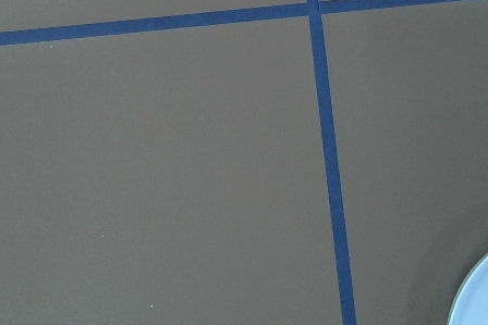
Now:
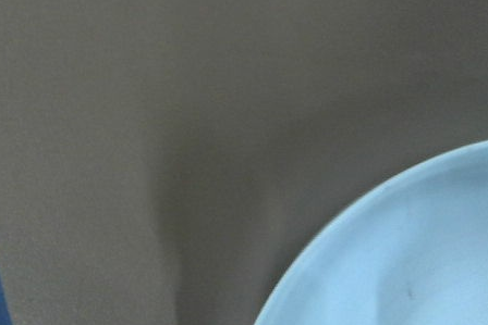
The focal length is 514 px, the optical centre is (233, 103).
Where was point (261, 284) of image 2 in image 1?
[454, 279]
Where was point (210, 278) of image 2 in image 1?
[432, 273]
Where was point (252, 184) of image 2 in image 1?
[453, 233]
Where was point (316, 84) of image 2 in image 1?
[483, 193]
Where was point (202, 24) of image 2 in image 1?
[437, 164]
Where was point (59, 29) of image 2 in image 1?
[381, 161]
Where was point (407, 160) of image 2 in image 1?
out of view
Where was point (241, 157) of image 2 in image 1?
[449, 221]
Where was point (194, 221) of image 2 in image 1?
[427, 246]
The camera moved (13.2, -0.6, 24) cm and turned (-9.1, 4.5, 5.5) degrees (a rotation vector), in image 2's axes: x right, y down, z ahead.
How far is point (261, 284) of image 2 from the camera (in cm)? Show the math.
Match in image 1: (454, 279)
Lens distortion: small
With the camera's turn undone = (454, 279) rotated by (9.1, -4.5, -5.5) degrees = (412, 170)
Shift in x = 412 - 261 = 151 px
Pixels from centre = 412 - 233 = 179 px
Depth = (focal length × move right - pixels from centre × move ahead) / shift = (514 × 13.2 - 179 × 24) / 151 = (6784.8 - 4296) / 151 = 2488.8 / 151 = 16.5 cm
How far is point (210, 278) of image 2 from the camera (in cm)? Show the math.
Match in image 1: (432, 273)
Lens distortion: small
With the camera's turn undone = (432, 273) rotated by (9.1, -4.5, -5.5) degrees = (391, 167)
Shift in x = 391 - 210 = 181 px
Pixels from centre = 391 - 233 = 158 px
Depth = (focal length × move right - pixels from centre × move ahead) / shift = (514 × 13.2 - 158 × 24) / 181 = (6784.8 - 3792) / 181 = 2992.8 / 181 = 16.5 cm
